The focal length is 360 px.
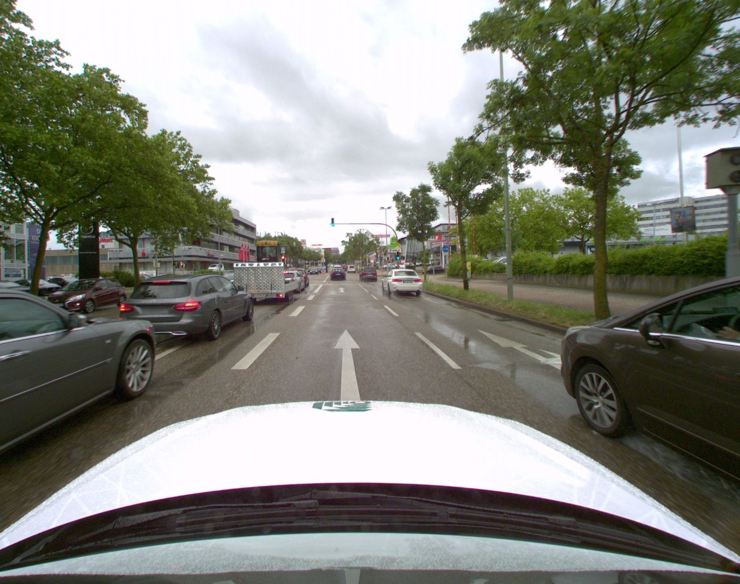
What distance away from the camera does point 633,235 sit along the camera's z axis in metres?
47.8

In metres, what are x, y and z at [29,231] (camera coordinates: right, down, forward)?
(-32.84, -5.67, 31.08)

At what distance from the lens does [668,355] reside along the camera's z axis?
9.16 ft

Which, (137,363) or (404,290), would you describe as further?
(404,290)

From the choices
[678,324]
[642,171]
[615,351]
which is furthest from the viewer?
[642,171]

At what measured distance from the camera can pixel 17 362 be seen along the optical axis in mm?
2501

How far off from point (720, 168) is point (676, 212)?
9459 mm

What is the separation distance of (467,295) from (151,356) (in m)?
13.3

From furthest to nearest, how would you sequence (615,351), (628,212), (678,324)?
(628,212), (615,351), (678,324)

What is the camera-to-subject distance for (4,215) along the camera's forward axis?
1799cm

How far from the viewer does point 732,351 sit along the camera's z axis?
7.86ft

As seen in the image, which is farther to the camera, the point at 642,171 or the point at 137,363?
the point at 642,171

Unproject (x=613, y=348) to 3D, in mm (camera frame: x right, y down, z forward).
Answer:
(2063, 462, 3318)

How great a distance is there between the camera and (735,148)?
225 inches

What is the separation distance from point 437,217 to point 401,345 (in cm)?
2032

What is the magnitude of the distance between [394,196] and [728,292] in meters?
24.3

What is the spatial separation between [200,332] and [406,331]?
15.0 feet

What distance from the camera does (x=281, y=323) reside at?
9.80 metres

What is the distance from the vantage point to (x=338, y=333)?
27.8 ft

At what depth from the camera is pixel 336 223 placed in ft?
119

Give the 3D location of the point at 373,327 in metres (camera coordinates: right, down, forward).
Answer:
(0.04, 0.89, 9.30)

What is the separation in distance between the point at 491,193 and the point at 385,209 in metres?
38.7
